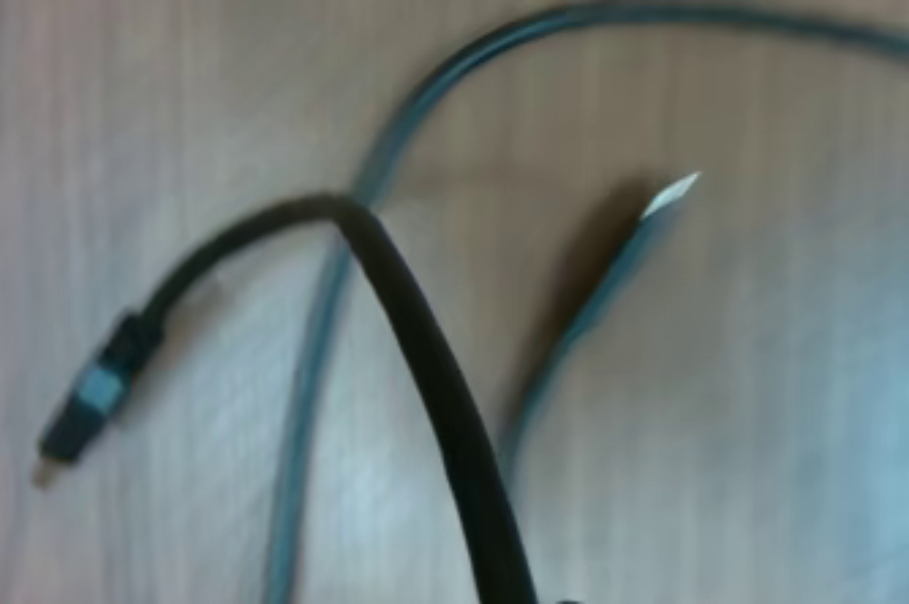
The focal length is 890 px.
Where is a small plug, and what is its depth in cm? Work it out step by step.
Position in the image: (115, 365)
Opposite edges: (41, 482), (145, 319)
Apparent size = √((145 − 41)² + (482 − 319)²) = 193 px
True size ≈ 4.2 cm
Depth = focal length × true size / apparent size = 890 × 4.2 / 193 = 19.4 cm
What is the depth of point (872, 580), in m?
0.20
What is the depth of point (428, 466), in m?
0.19
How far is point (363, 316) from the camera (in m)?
0.18
